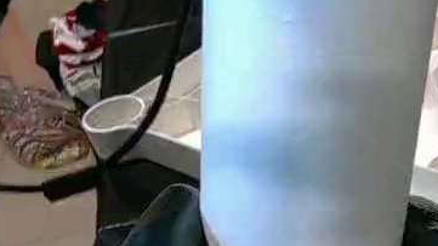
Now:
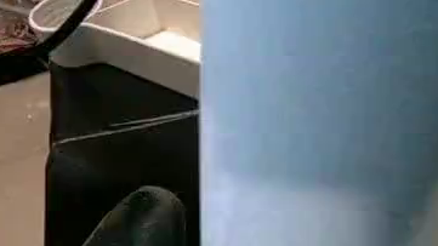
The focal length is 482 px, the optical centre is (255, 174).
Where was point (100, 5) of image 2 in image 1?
[142, 109]
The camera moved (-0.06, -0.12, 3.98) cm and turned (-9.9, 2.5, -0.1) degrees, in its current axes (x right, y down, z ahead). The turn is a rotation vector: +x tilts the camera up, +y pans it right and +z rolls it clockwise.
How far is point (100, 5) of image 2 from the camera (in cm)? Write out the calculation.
Same point in image 1: (142, 109)
Lens distortion: small
Corrected for the turn = (142, 109) rotated by (9.9, -2.5, 0.1) degrees = (115, 20)
Parallax in x = 115 - 100 = 15 px
Pixels from centre = 115 - 255 = -140 px
Depth = (focal length * move right - pixels from centre * move ahead) / parallax = (482 * (-0.06) - (-140) * 3.98) / 15 = (-28.92 - (-557.2)) / 15 = 528.28 / 15 = 35.2 cm
